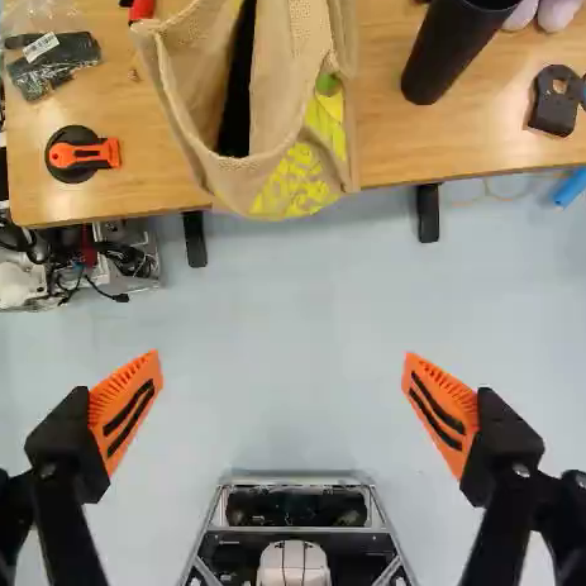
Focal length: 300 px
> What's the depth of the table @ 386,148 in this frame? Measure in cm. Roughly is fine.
44 centimeters
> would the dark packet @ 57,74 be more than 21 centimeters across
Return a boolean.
false
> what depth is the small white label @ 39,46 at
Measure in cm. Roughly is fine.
45 centimeters
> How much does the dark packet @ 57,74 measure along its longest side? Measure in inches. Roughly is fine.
6 inches
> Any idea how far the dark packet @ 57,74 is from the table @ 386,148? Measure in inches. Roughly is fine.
20 inches
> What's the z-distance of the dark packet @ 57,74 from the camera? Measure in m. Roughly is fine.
0.45 meters
